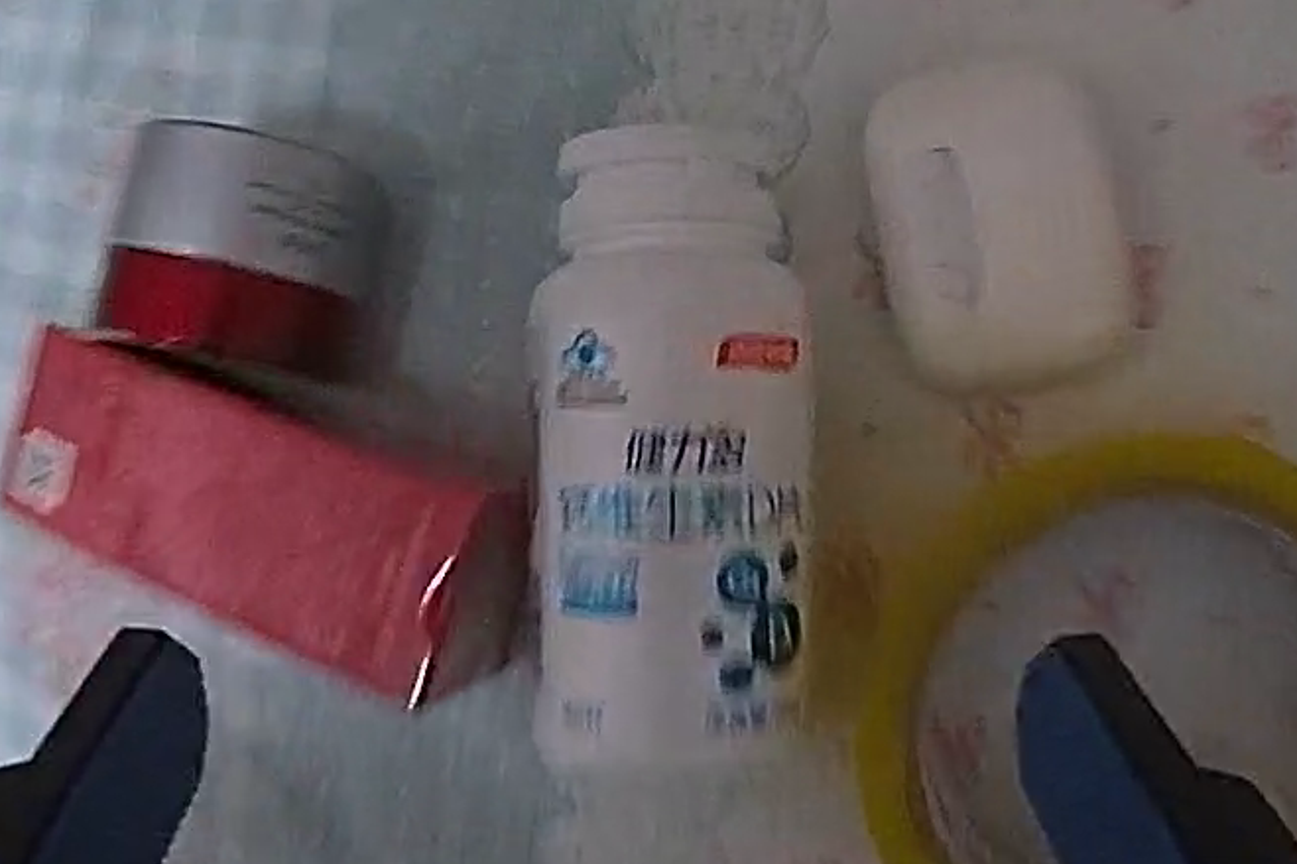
Input: Which direction should the red jar be nudged, right or left, to bring it sideways toward the white bottle at pixel 672,457 in the picture?
A: right
B: left
Output: A: right
Input: If the red jar had been mistakenly moved to exactly where the white bottle at pixel 672,457 is, which way would it need to go back in the image, right or left?
A: left
B: right
Output: A: left
